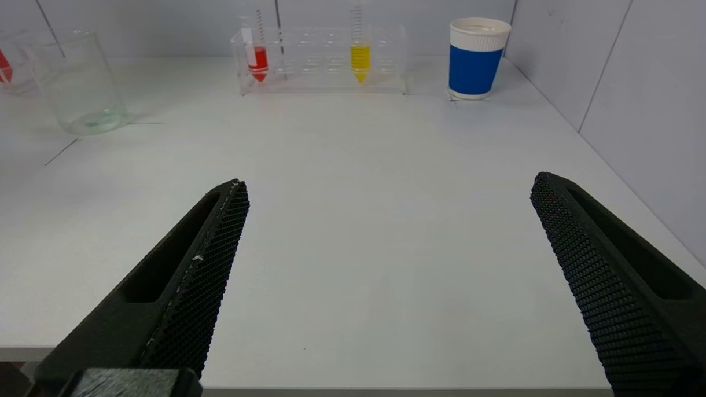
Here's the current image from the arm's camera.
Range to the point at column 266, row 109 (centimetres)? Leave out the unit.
50.2
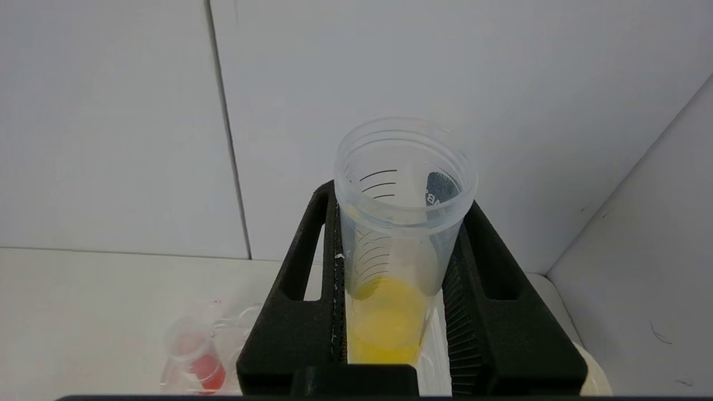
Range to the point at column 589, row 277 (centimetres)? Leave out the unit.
42.4
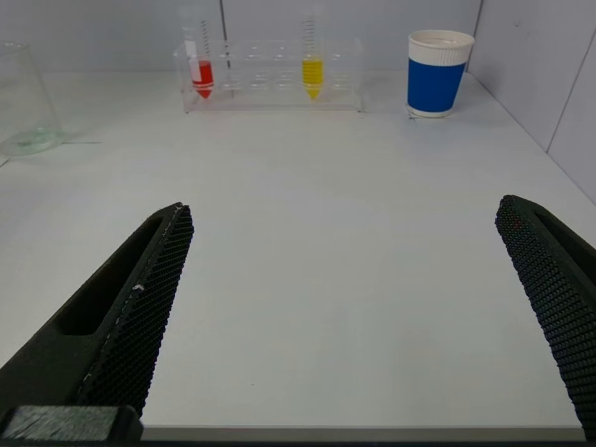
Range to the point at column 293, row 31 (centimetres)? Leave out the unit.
64.5
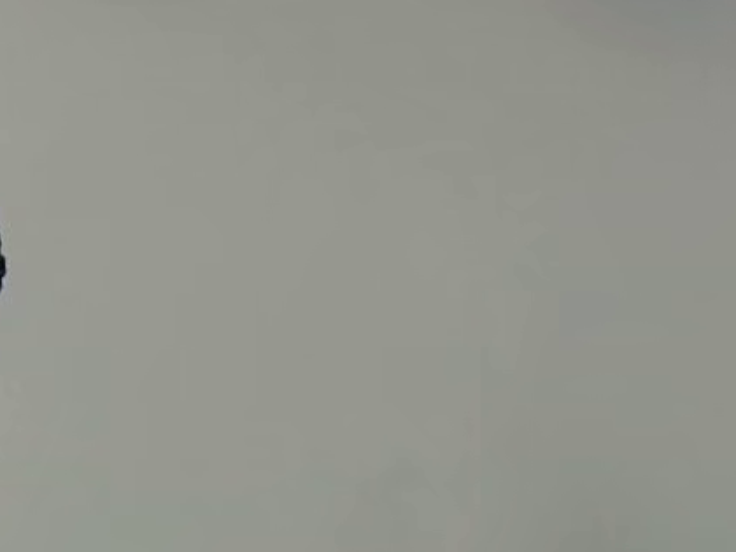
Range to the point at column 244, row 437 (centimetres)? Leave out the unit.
27.7
